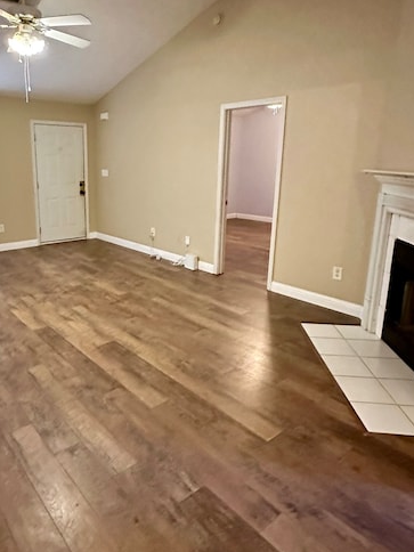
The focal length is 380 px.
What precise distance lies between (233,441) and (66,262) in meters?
3.73

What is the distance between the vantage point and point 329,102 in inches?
138

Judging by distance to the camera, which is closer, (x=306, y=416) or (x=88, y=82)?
(x=306, y=416)

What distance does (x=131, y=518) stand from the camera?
158 centimetres

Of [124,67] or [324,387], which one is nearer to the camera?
[324,387]

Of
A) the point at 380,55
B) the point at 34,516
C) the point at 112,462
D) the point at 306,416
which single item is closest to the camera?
the point at 34,516

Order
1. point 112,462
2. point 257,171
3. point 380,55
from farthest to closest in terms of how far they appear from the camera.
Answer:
point 257,171, point 380,55, point 112,462

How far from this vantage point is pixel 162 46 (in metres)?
4.62

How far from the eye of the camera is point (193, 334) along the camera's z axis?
319 centimetres

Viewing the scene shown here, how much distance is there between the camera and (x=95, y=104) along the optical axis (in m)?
5.90

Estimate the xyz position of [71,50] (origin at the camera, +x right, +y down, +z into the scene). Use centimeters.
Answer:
(-164, -272, 412)

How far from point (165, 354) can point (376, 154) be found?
2403 millimetres

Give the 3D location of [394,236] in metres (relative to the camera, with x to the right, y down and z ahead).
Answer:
(1.40, -0.33, 3.21)

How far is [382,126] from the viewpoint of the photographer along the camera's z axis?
330 centimetres

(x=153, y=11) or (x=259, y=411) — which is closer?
(x=259, y=411)

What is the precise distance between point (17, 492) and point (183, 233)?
3.76 metres

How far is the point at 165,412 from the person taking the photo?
2.22 meters

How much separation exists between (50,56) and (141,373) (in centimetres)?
393

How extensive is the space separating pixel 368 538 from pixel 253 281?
3075mm

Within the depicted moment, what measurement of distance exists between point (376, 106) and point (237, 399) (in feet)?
8.59

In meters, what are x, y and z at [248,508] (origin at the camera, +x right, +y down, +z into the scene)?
(0.15, 0.96, 1.71)

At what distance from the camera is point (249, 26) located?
380cm

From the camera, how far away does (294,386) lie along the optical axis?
2.62 m
